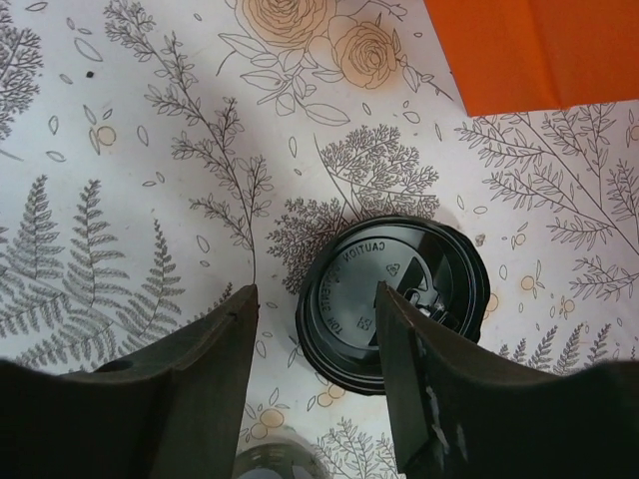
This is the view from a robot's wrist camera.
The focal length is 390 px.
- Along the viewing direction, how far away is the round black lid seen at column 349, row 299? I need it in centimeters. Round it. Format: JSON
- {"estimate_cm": 20}
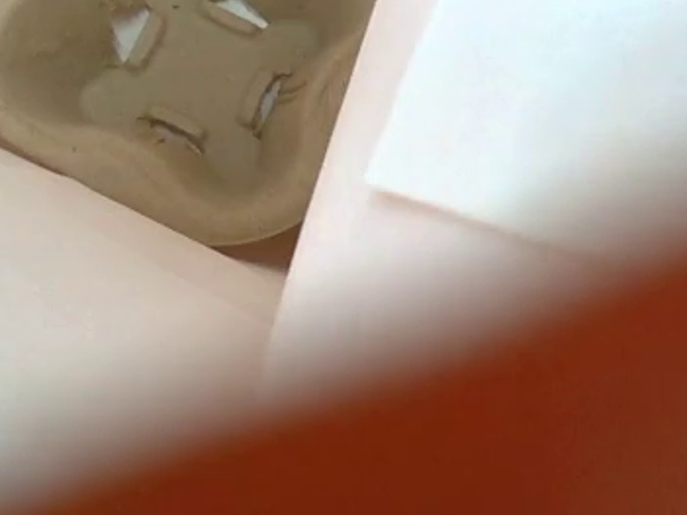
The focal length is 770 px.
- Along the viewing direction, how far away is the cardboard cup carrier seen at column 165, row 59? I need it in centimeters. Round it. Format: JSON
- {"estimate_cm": 26}
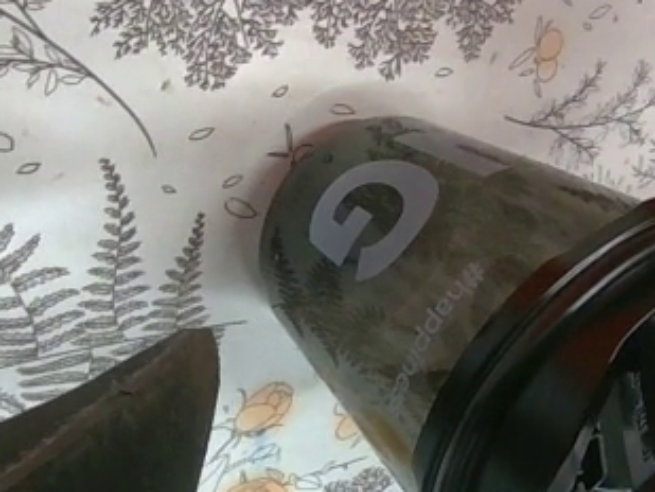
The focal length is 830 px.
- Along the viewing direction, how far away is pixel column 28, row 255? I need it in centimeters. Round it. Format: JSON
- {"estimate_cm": 19}
